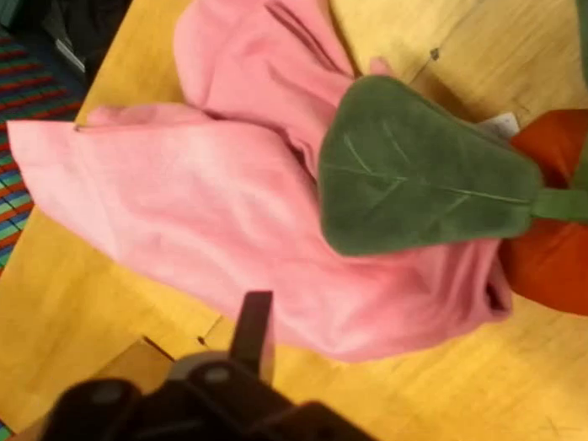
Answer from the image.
Question: The green leaf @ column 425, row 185 wider than 5 inches? Answer yes or no.
Answer: No.

Question: Which direction, right or left, would a robot push the green leaf to get it to the pink cloth @ column 178, row 183?
Answer: Left.

